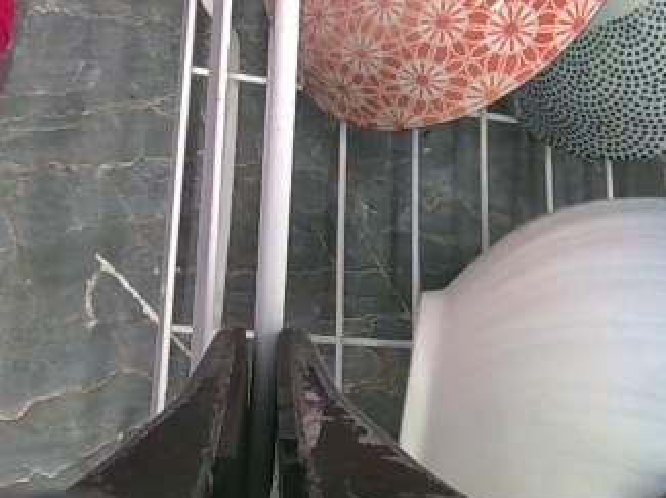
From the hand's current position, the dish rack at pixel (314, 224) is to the right.
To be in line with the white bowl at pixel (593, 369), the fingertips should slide 0.06 m to the right.
